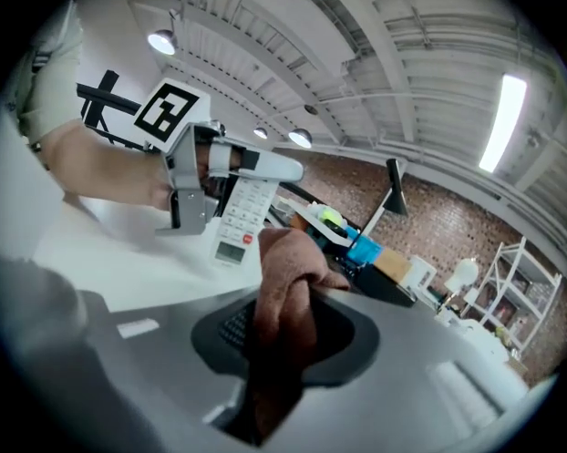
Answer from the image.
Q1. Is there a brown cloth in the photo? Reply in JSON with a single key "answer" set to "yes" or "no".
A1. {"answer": "yes"}

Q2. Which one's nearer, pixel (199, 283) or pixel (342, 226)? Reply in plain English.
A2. Checking pixel (199, 283) against pixel (342, 226), the one with less depth is pixel (199, 283).

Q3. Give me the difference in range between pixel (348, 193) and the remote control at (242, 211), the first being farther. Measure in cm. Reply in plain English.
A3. Relative to the remote control at (242, 211), pixel (348, 193) is further back by 259.7cm.

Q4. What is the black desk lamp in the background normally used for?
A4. lighting up a work area

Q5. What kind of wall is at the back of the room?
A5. a brick wall

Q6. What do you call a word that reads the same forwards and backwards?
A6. a palindrome

